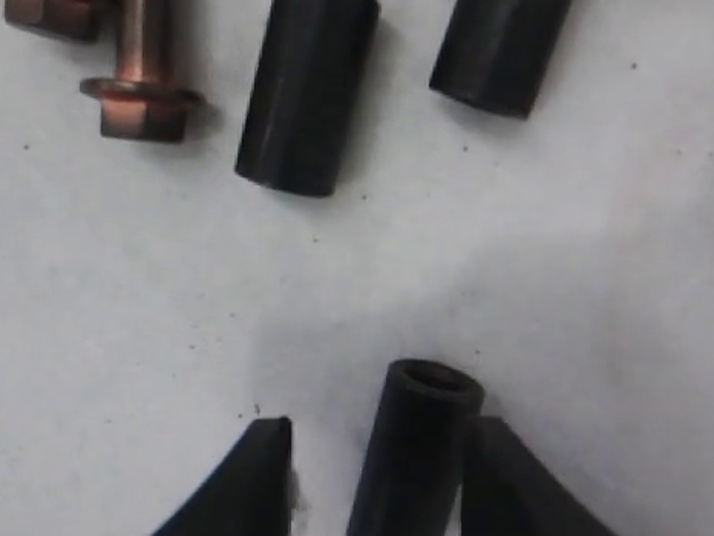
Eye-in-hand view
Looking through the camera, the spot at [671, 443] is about 14.5 centimeters away.
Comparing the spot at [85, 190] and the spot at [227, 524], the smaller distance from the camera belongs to the spot at [227, 524].
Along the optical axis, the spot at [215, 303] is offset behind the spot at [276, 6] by 2.2 centimeters.
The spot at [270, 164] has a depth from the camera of 12.8 centimeters.
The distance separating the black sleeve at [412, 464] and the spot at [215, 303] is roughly 4.9 centimeters.
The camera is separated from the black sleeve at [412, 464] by 13.2 centimeters.
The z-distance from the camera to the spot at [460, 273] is 14.3 centimeters.
